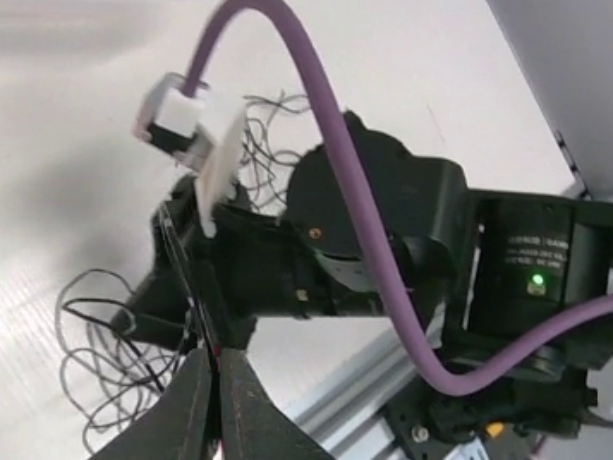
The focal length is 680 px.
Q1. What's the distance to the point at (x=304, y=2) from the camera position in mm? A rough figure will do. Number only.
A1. 602

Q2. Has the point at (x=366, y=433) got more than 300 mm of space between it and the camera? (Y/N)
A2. Y

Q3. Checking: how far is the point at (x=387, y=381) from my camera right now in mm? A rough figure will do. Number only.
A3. 578

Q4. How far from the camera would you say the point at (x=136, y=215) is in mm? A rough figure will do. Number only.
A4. 489

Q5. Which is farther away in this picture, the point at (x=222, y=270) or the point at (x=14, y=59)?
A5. point at (x=14, y=59)

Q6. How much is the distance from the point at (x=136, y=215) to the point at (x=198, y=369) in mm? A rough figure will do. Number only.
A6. 382

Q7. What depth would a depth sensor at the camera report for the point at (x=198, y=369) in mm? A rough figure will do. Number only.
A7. 124

